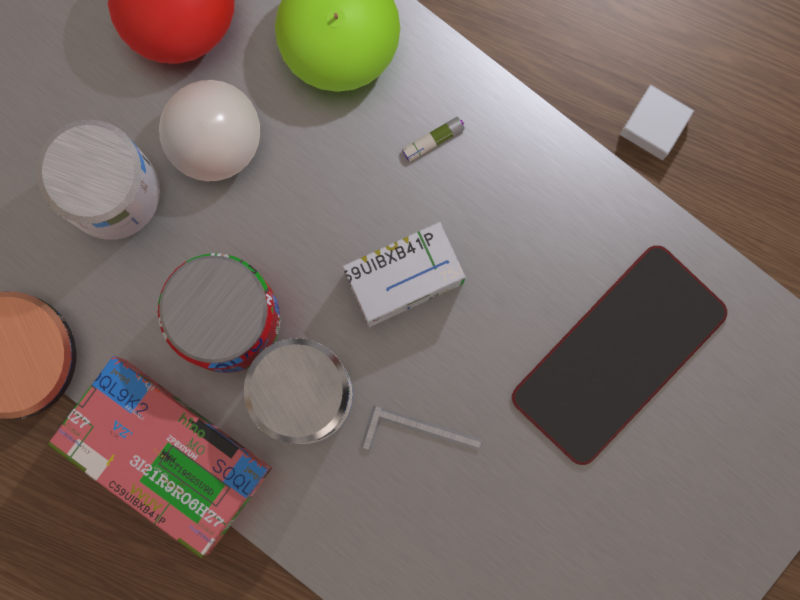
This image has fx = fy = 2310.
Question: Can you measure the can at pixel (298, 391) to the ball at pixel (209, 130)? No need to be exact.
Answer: ~0.2 m

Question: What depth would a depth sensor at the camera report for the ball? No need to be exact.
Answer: ~1.5 m

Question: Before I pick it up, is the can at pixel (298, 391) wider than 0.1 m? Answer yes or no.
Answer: no

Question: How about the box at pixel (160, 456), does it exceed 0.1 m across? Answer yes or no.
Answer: no

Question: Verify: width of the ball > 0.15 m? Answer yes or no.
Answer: no

